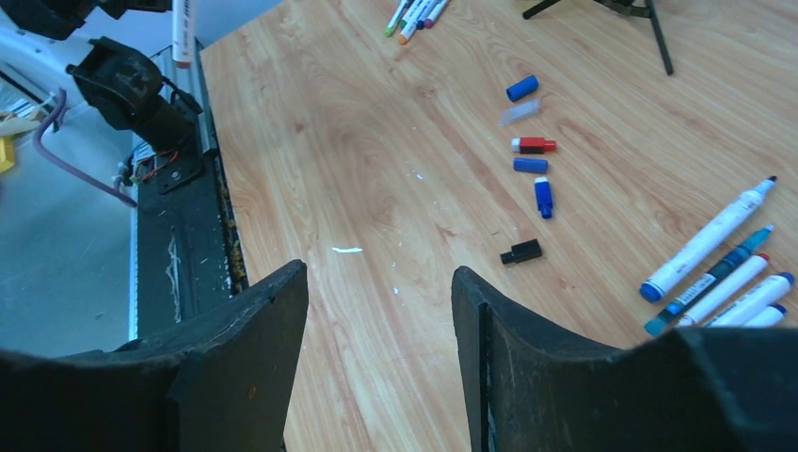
gripper advance needed to reach the white pen at column 738, row 211: 114 millimeters
end effector lateral offset to the white pen at column 738, row 211: 258 millimeters to the right
